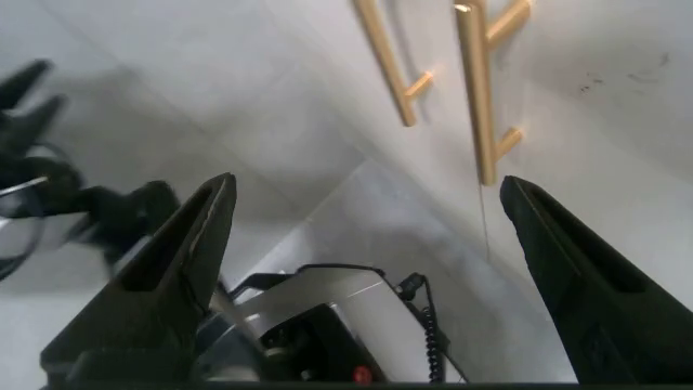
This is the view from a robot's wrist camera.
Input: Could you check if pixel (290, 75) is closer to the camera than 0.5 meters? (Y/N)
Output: N
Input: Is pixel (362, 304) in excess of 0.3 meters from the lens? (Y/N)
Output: Y
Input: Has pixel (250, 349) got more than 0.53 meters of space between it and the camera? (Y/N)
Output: N
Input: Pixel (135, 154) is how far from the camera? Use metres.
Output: 0.650
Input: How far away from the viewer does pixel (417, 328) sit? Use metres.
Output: 0.552
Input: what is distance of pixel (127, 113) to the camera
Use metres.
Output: 0.600
